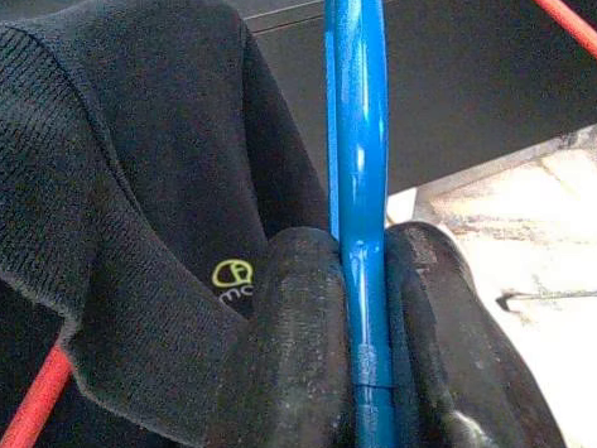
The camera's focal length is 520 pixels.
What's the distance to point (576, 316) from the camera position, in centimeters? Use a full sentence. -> The distance from the camera to point (576, 316) is 84.4 centimeters.
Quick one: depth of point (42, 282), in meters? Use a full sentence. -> The camera sees point (42, 282) at a depth of 0.101 meters.
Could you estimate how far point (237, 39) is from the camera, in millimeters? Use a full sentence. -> The camera is separated from point (237, 39) by 209 millimeters.
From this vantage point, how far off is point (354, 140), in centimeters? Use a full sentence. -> From where the picture was taken, point (354, 140) is about 8.8 centimeters away.
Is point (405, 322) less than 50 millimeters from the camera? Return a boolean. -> false
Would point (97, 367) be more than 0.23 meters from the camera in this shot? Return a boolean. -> false
